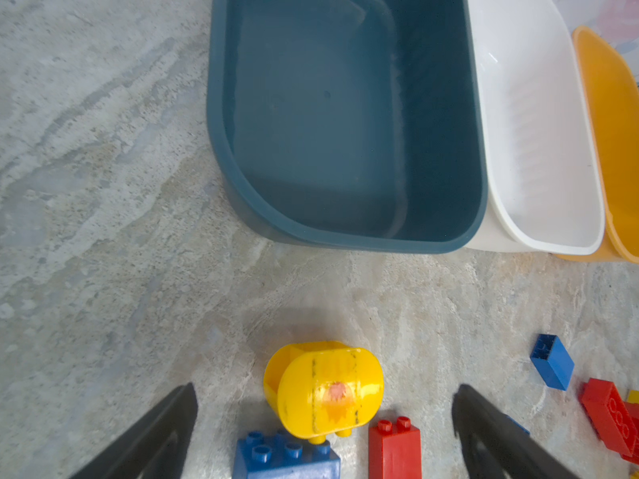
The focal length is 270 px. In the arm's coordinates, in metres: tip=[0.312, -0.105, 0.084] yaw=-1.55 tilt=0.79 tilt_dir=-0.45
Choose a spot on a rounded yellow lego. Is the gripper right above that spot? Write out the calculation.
Rounded yellow lego: at (323, 380)
Going straight down, the gripper lands at: (284, 373)
Error right in the picture ≈ 0.021 m
Error up in the picture ≈ -0.004 m
Picture right, in the arm's axes = (cos(yaw), sin(yaw)) = (cos(-1.55), sin(-1.55)) = (0.021, -1.000)
Picture up, in the arm's axes = (-sin(yaw), cos(yaw)) = (1.000, 0.021)
Move = error right × picture right + error up × picture up = 0.021 × (0.021, -1.000) + (-0.004) × (1.000, 0.021) = (-0.004, -0.021) m
Target = tip + move = (0.312, -0.105) + (-0.004, -0.021) = (0.308, -0.126) m
Length of the move = √((-0.004)² + (-0.021)²) = 0.021 m
Lined up (within 0.02 m)? 0.021 ≥ 0.02, so no
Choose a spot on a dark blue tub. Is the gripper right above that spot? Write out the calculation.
Dark blue tub: at (344, 125)
Going straight down, the gripper lands at: (284, 373)
Error right in the picture ≈ 0.049 m
Error up in the picture ≈ 0.158 m
Picture right, in the arm's axes = (cos(yaw), sin(yaw)) = (cos(-1.55), sin(-1.55)) = (0.021, -1.000)
Picture up, in the arm's axes = (-sin(yaw), cos(yaw)) = (1.000, 0.021)
Move = error right × picture right + error up × picture up = 0.049 × (0.021, -1.000) + 0.158 × (1.000, 0.021) = (0.159, -0.046) m
Target = tip + move = (0.312, -0.105) + (0.159, -0.046) = (0.471, -0.151) m
Length of the move = √(0.159² + (-0.046)²) = 0.166 m
Lined up (within 0.02 m)? 0.166 ≥ 0.02, so no
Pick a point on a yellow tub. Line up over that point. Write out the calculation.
Yellow tub: at (637, 240)
Going straight down, the gripper lands at: (284, 373)
Error right in the picture ≈ 0.436 m
Error up in the picture ≈ 0.104 m
Picture right, in the arm's axes = (cos(yaw), sin(yaw)) = (cos(-1.55), sin(-1.55)) = (0.021, -1.000)
Picture up, in the arm's axes = (-sin(yaw), cos(yaw)) = (1.000, 0.021)
Move = error right × picture right + error up × picture up = 0.436 × (0.021, -1.000) + 0.104 × (1.000, 0.021) = (0.113, -0.434) m
Target = tip + move = (0.312, -0.105) + (0.113, -0.434) = (0.425, -0.539) m
Length of the move = √(0.113² + (-0.434)²) = 0.448 m
Already lined up (within 0.02 m)? 0.448 ≥ 0.02, so no
